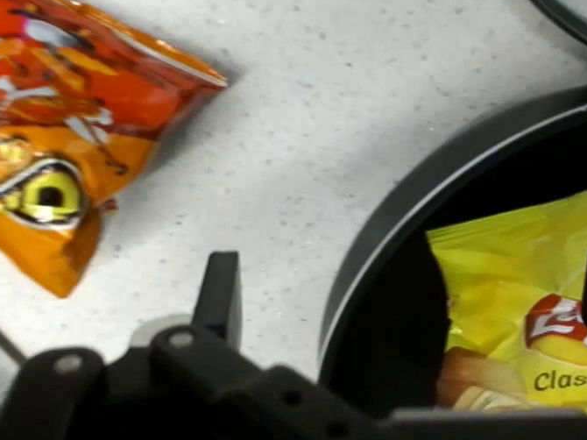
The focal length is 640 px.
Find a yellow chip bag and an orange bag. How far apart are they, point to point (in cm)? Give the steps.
Yellow chip bag: pixel (526, 360), depth ≈ 27.9 cm
Orange bag: pixel (36, 93), depth ≈ 21.7 cm
Offset across the image ≈ 21.7 cm
Depth offset = 27.9 − 21.7 = 6.2 cm
Total distance = √(offset across the image² + depth offset²) = √(21.7² + 6.2²) = 22.6 cm
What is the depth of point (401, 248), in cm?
30.0
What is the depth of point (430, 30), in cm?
27.1
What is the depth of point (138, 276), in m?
0.307
